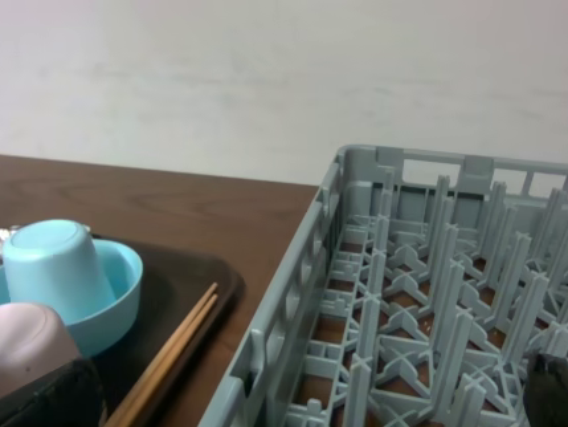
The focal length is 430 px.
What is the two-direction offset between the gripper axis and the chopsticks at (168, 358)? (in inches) The gripper should go 3.8 in to the left and 5.3 in down.
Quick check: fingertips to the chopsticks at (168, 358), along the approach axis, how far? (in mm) Roughly 169 mm ahead of the tips.
